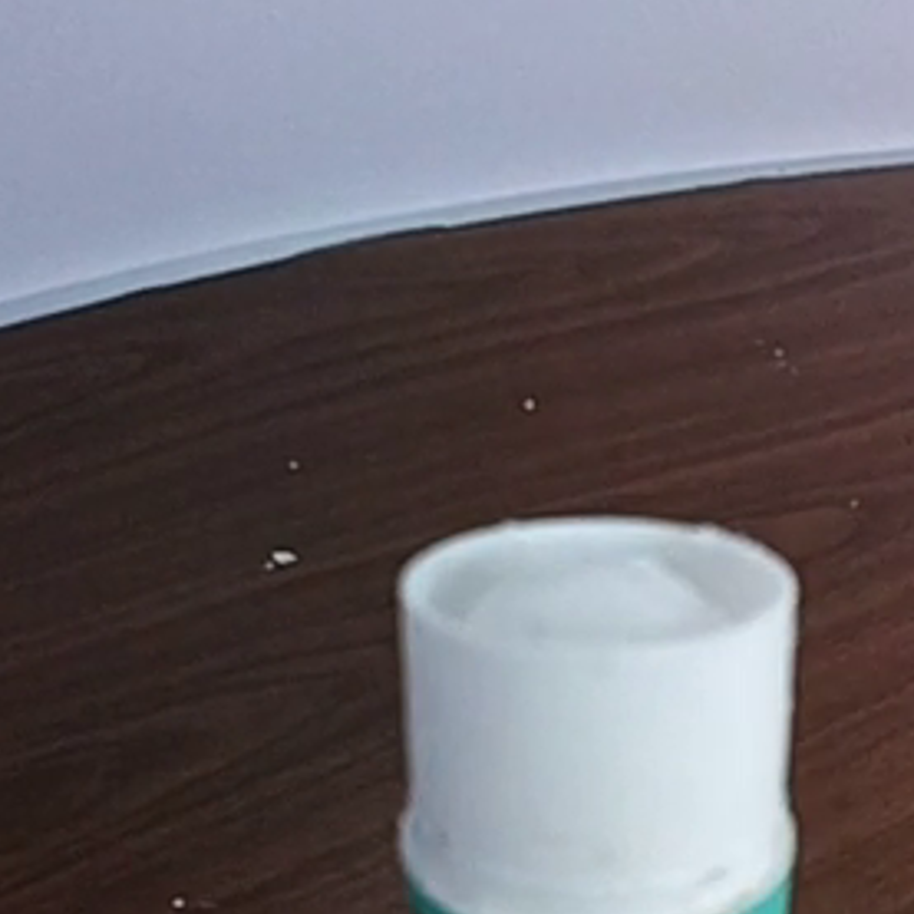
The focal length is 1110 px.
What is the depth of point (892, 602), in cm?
46.7
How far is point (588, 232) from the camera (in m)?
0.591
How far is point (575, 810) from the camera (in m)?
0.057
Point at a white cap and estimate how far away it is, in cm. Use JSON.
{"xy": [602, 661], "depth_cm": 5.6}
